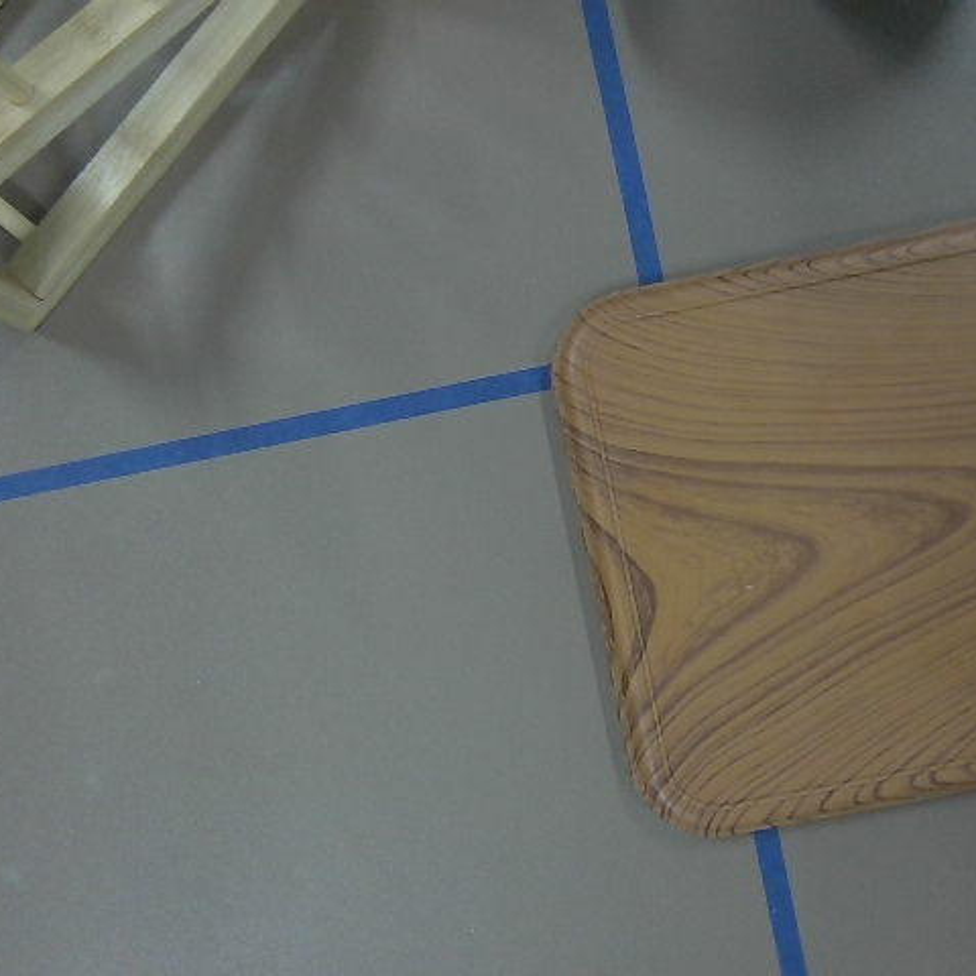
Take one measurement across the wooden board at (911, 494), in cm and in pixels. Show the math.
Real size ≈ 21.0 cm
Endpoints: (863, 246), (969, 791)
Apparent size = √((969 − 863)² + (791 − 246)²) = 555 px
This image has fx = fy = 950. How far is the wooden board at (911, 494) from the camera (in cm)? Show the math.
Depth = focal length × real size / apparent size = 950 × 21.0 / 555 = 35.9 cm
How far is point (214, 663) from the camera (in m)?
0.378
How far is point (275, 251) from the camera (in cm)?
38.4
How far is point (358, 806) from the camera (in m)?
0.373
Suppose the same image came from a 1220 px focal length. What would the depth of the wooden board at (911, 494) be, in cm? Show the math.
Depth = focal length × real size / apparent size = 1220 × 21.0 / 555 = 46.2 cm
